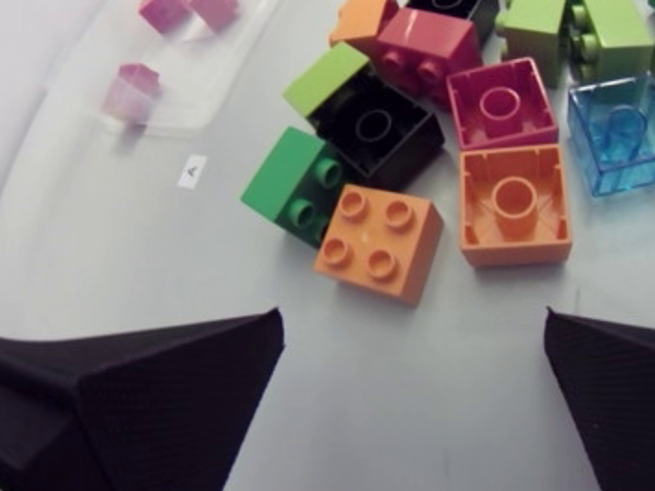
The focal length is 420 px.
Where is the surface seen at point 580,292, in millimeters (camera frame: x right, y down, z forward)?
(77, 16, 112)

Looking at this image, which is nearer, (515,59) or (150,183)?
(515,59)

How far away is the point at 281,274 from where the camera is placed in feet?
0.54

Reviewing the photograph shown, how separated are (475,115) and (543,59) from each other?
33 millimetres

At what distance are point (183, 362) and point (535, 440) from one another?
101 millimetres

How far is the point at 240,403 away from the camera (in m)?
0.09

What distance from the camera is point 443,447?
0.12 metres

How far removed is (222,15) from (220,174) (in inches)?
3.33

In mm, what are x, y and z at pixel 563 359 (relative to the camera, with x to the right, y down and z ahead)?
(58, 30, 90)

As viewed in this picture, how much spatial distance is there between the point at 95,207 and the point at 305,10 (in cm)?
18.3

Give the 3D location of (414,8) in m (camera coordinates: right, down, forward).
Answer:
(0.033, -0.099, 0.151)

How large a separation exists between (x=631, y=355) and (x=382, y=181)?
97mm

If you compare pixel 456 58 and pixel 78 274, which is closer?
pixel 456 58

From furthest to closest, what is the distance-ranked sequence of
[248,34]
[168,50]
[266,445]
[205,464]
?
[248,34]
[168,50]
[266,445]
[205,464]

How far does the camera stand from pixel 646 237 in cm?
10.5

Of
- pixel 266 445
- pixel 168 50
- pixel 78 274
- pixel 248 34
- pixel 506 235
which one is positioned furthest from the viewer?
pixel 78 274

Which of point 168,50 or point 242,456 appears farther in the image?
point 168,50

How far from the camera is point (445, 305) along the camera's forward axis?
131mm

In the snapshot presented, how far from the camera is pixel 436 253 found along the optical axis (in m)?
0.14

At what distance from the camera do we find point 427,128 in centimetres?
13.2

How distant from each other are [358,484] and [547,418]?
0.216 feet

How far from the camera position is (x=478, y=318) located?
0.12 m

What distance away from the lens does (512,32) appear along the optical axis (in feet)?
0.39
